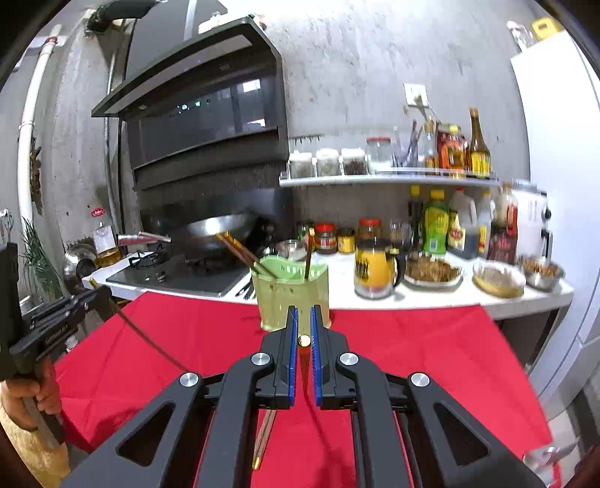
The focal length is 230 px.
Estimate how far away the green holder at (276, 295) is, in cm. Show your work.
True size ≈ 14.0 cm
Opposite edges: (256, 297), (328, 294)
Apparent size = sqrt((328 - 256)^2 + (297 - 294)^2) = 72 px
Distance from the camera = focal length * true size / apparent size = 230 * 14.0 / 72 = 44.7 cm
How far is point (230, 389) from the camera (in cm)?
6.1
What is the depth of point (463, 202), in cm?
67.7
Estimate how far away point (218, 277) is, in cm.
71.9
